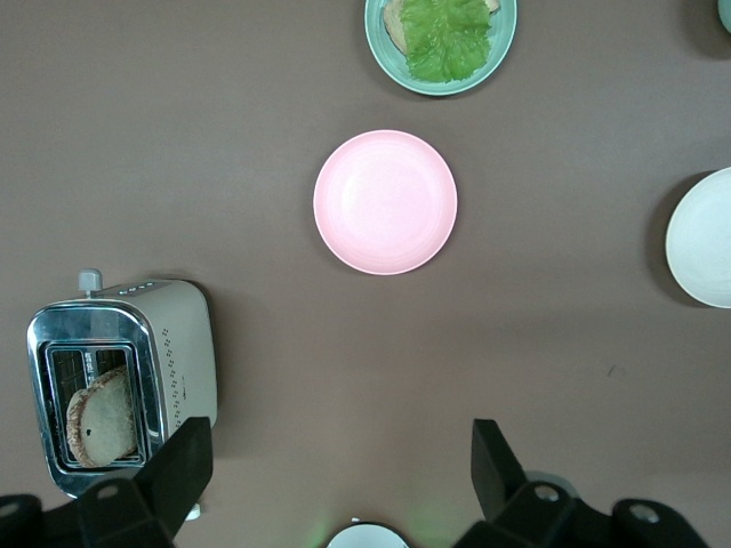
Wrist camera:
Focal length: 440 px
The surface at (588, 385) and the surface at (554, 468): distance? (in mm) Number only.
146
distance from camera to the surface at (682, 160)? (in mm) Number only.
613
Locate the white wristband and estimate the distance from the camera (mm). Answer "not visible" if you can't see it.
not visible
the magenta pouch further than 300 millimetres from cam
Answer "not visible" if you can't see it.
not visible
